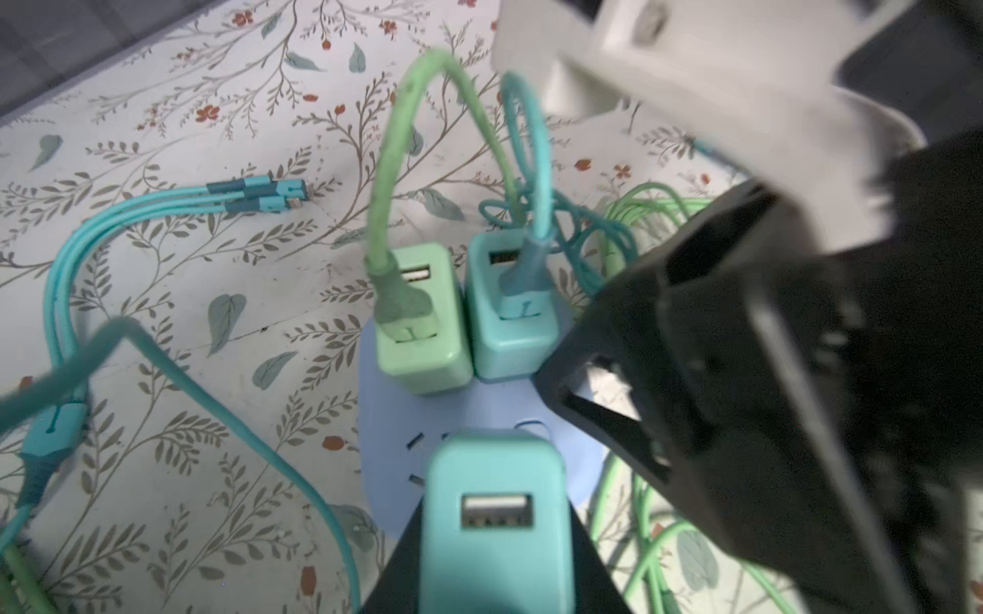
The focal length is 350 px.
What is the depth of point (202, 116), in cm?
22.9
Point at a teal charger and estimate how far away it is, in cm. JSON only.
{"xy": [496, 551], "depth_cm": 5.8}
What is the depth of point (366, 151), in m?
0.226
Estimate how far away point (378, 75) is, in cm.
25.1
